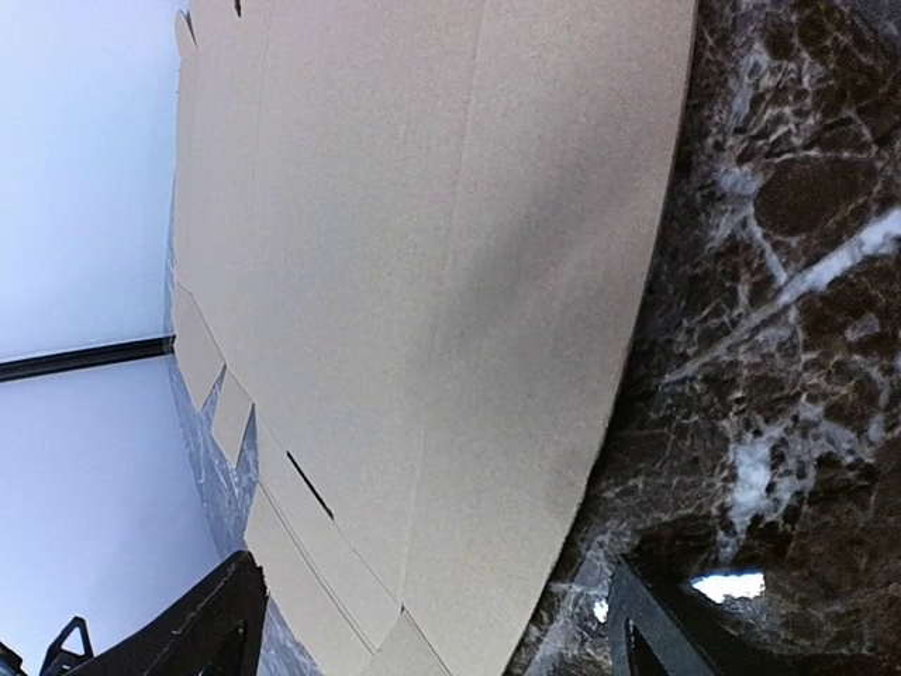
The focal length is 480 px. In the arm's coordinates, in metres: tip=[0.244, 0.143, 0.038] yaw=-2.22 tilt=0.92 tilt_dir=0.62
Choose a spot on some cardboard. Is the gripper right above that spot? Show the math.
Cardboard: at (420, 196)
Going straight down, the gripper lands at: (537, 530)
Offset right in the image ~ -0.049 m
Offset up in the image ~ 0.082 m
Image right, in the arm's axes = (cos(yaw), sin(yaw)) = (cos(-2.22), sin(-2.22)) = (-0.605, -0.797)
Image up, in the arm's axes = (-sin(yaw), cos(yaw)) = (0.797, -0.605)
Move = offset right * image right + offset up * image up = -0.049 * (-0.605, -0.797) + 0.082 * (0.797, -0.605) = (0.095, -0.011) m
Goal = tip + move = (0.244, 0.143) + (0.095, -0.011) = (0.339, 0.132) m
Distance to move = sqrt(0.095**2 + (-0.011)**2) = 0.096 m
Lined up (within 0.02 m)? 0.096 >= 0.02, so no
